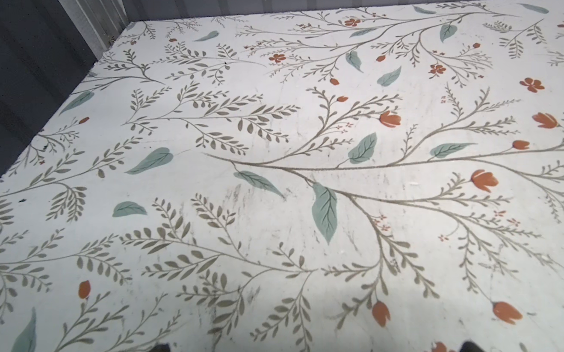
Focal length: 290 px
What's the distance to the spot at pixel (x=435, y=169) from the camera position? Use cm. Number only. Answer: 17.5
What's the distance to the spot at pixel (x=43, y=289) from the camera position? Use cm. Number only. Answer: 16.9
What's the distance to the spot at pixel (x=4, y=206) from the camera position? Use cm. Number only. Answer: 21.4
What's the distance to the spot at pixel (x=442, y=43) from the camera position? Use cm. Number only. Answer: 26.0
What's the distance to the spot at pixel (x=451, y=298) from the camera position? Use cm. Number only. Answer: 12.7
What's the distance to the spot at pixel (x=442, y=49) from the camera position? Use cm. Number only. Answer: 25.5
